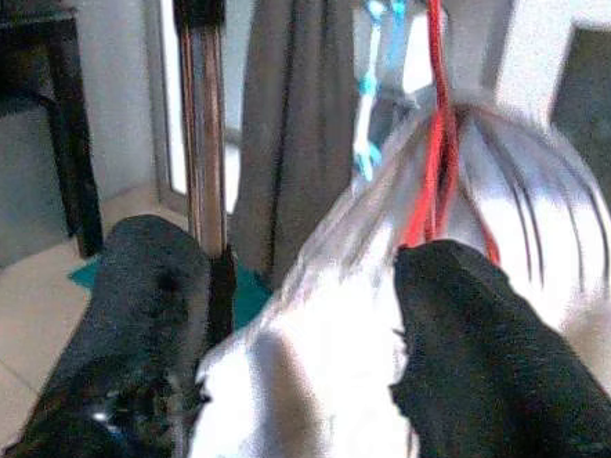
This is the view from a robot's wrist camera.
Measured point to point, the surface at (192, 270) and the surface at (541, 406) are 5.1 centimetres apart.
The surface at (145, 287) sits 7.4 centimetres from the camera.
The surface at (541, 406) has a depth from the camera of 6.5 centimetres.
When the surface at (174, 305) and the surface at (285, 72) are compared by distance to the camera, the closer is the surface at (174, 305).
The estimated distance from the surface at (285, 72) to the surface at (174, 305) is 100.5 centimetres.
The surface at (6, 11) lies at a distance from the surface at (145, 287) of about 127.1 centimetres.
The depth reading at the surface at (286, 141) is 109.0 centimetres.
